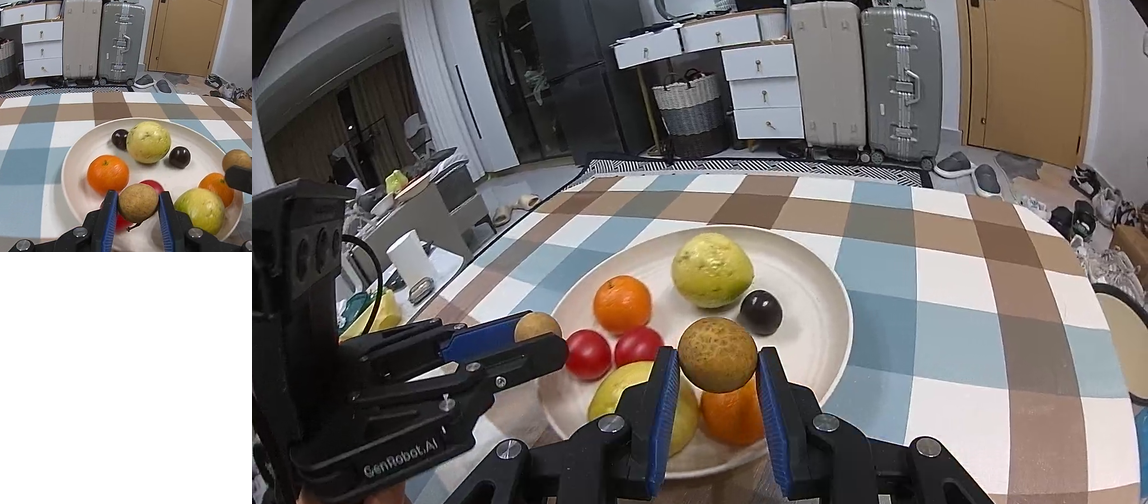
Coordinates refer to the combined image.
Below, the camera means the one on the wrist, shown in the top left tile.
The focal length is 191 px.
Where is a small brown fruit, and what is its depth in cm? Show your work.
Location: (138, 203)
Edges: (118, 203), (158, 203)
Span in pixels = 158 − 118 = 40 px
True span ≈ 2.4 cm
Distance = focal length × true span / span in pixels = 191 × 2.4 / 40 = 11.5 cm
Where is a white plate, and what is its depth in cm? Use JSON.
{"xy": [205, 142], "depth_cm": 25.3}
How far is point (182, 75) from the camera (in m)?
2.48
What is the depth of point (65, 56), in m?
1.47
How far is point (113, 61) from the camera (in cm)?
158.7
